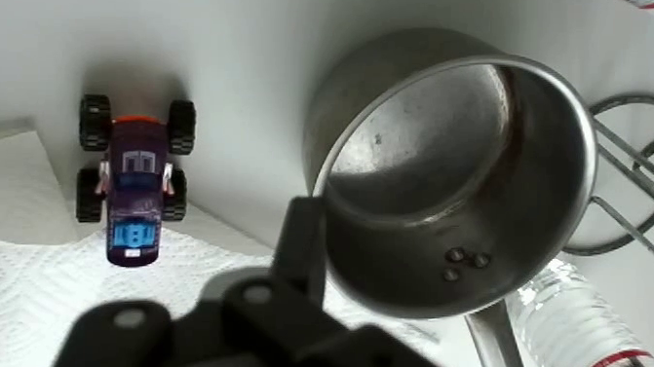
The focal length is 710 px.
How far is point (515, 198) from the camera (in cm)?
41.6
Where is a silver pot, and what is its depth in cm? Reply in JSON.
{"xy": [447, 138], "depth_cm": 43.0}
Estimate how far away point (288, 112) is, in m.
0.394
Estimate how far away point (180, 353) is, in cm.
10.9
